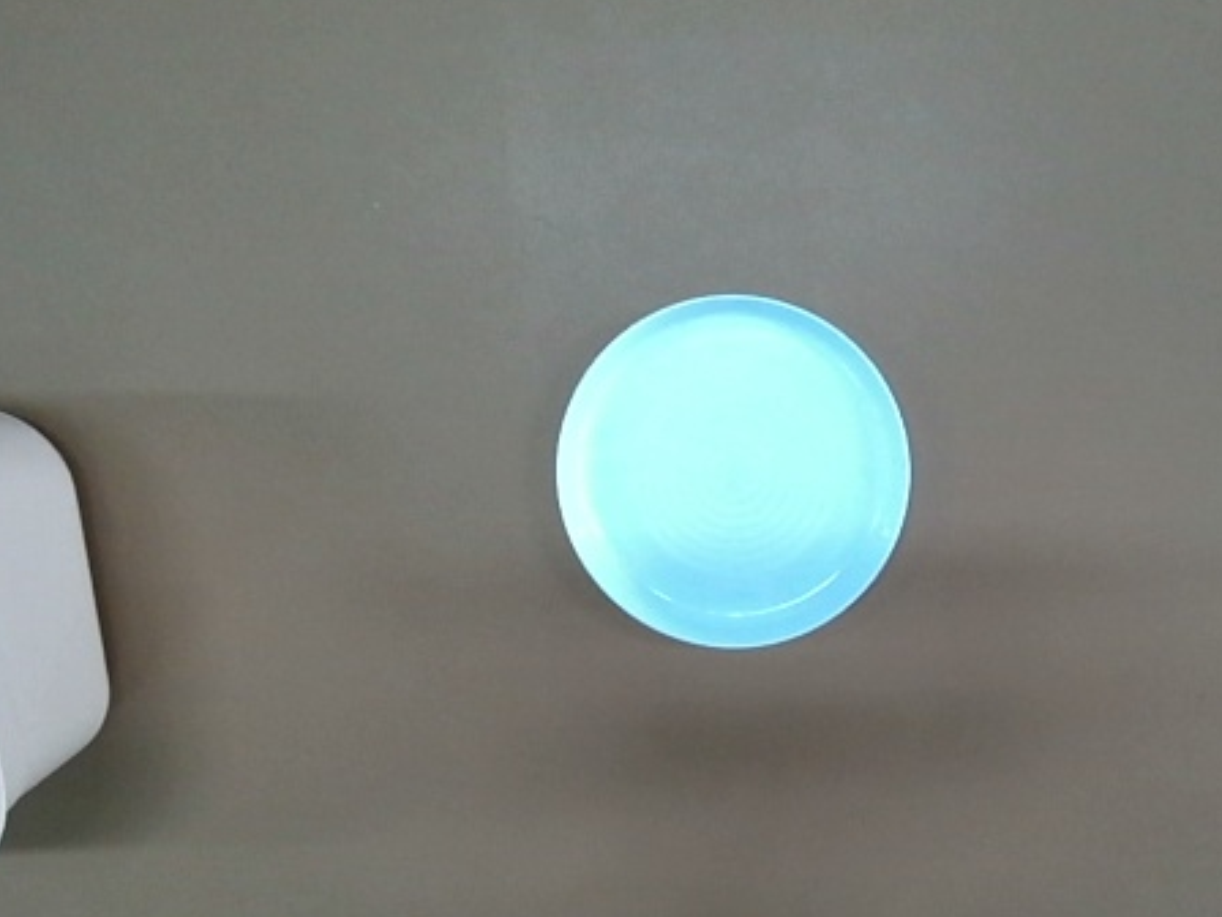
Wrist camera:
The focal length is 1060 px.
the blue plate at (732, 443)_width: 18 centimetres.
